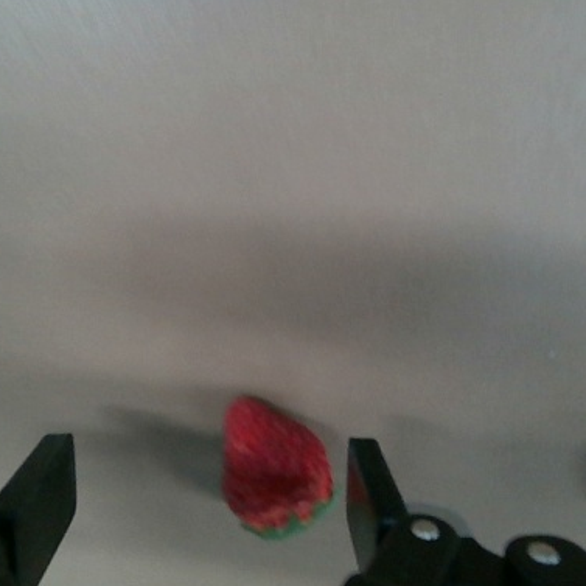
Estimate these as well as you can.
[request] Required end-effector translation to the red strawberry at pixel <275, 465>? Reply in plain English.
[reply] The gripper-frame move from the fingertips to the red strawberry at pixel <275, 465> is 0.017 metres right, 0.001 metres down and 0.000 metres back.
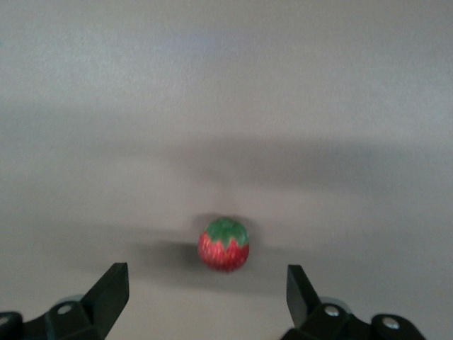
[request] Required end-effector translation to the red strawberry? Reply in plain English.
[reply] The gripper-frame move from the fingertips to the red strawberry is 0.008 metres right, 0.019 metres up and 0.001 metres back.
